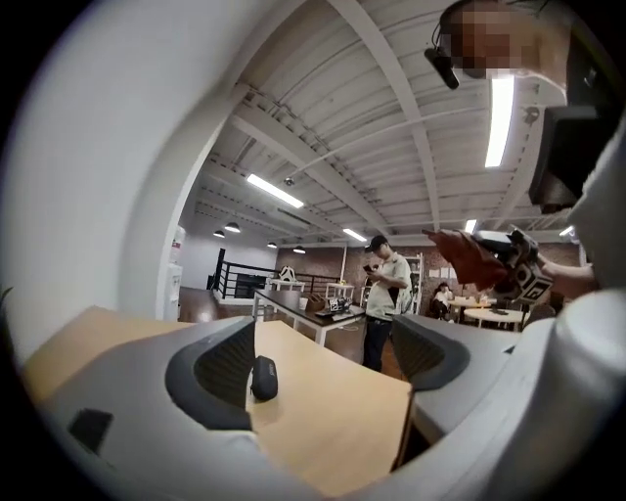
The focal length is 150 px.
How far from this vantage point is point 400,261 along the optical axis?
3.570 ft

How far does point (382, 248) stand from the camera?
3.954ft

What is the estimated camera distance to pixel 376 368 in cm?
109.2
